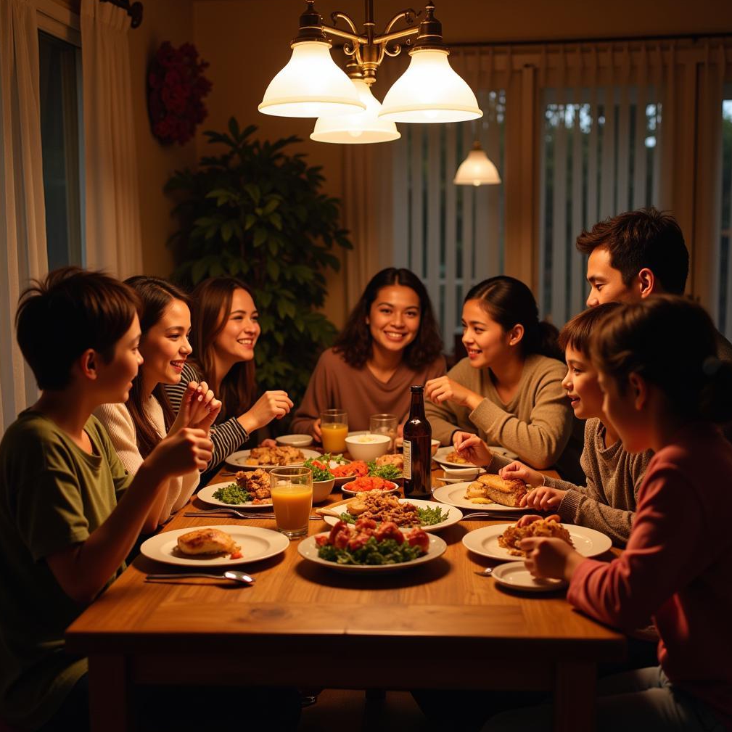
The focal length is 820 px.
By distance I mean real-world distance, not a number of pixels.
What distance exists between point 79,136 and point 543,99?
2.68 meters

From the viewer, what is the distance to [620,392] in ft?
4.50

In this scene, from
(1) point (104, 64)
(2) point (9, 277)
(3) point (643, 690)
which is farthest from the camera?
(1) point (104, 64)

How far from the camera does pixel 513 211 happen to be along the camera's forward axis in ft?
16.1

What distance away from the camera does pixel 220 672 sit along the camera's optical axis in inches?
52.4

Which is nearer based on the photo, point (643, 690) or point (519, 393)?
point (643, 690)

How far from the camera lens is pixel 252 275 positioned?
444 centimetres

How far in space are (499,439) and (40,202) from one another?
183cm

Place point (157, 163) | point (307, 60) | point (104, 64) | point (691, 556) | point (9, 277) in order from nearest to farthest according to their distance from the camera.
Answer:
point (691, 556)
point (307, 60)
point (9, 277)
point (104, 64)
point (157, 163)

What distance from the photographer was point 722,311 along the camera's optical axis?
4868 mm

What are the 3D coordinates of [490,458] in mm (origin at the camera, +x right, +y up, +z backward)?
(347, -258, -2290)

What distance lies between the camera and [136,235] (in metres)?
3.82

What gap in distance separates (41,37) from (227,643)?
282cm

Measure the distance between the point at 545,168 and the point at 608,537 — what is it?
140 inches

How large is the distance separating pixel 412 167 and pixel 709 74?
1759mm

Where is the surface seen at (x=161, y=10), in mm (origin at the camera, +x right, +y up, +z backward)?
(-1079, 1874, -4319)

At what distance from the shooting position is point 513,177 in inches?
192

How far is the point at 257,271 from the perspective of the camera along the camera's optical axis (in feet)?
14.3

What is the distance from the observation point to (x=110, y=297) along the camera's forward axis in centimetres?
157

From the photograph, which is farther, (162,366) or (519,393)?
(519,393)

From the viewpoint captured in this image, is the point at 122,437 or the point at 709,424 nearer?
the point at 709,424

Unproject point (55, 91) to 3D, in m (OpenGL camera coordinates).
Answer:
(-1.29, 1.14, -3.39)

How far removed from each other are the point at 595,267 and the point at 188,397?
3.92 ft
